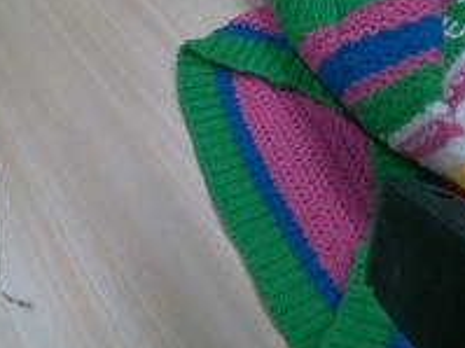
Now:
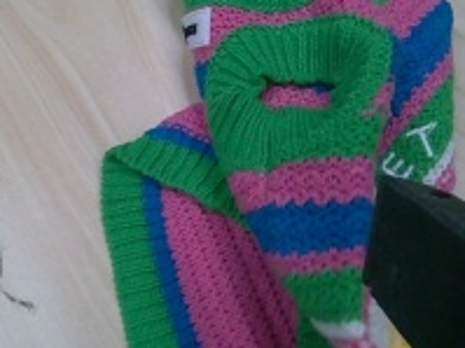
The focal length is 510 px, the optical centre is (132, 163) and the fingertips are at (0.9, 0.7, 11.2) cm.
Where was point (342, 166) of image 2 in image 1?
out of view
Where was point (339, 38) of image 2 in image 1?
out of view
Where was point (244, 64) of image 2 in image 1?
out of view
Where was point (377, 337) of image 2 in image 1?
[459, 113]
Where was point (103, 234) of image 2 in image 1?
[182, 117]
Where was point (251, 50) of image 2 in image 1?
out of view
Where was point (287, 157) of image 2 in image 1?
[356, 4]
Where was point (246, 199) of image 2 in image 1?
[319, 52]
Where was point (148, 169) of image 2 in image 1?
[220, 57]
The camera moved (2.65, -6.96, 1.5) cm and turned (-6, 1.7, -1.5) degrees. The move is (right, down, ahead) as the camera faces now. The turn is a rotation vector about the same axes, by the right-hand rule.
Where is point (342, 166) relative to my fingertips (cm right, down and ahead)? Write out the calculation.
Match in image 1: out of view, so can't triangulate
Depth by eye ≈ 14.4 cm
Right of the camera = (x − centre x) × depth ÷ focal length = (342 − 132) × 14.4 ÷ 510 = 5.9 cm
Down from the camera = (y − centre y) × depth ÷ focal length = (166 − 163) × 14.4 ÷ 510 = 0.1 cm
Offset = (right, down, depth) − fingertips = (5.9, 0.1, 14.4) − (0.9, 0.7, 11.2) = (5.0, -0.6, 3.2) cm
Between the fingers? no
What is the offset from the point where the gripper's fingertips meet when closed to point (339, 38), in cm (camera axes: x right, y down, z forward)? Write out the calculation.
Match in image 1: out of view, so can't triangulate
Depth by eye ≈ 16.9 cm
Right of the camera = (x − centre x) × depth ÷ focal length = (339 − 132) × 16.9 ÷ 510 = 6.9 cm
Down from the camera = (y − centre y) × depth ÷ focal length = (38 − 163) × 16.9 ÷ 510 = -4.1 cm
Offset = (right, down, depth) − fingertips = (6.9, -4.1, 16.9) − (0.9, 0.7, 11.2) = (6.0, -4.8, 5.7) cm
Between the fingers? no
